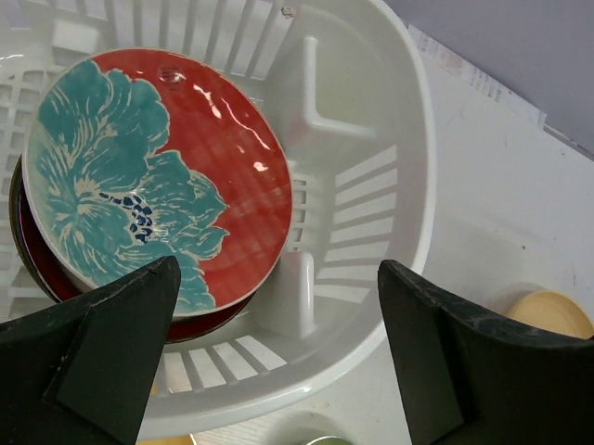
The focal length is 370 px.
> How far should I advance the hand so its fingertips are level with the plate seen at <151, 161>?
~5.4 inches
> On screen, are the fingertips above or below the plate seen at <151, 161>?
below
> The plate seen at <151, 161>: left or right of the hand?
left
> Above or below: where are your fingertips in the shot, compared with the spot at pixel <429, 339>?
above
